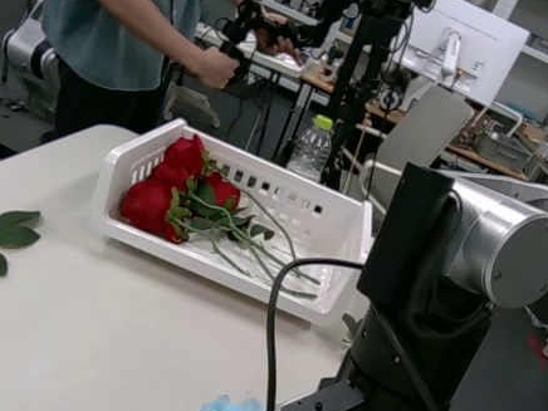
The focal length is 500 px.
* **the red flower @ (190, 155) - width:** 0.055 meters
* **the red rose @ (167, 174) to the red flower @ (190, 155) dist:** 0.069 meters
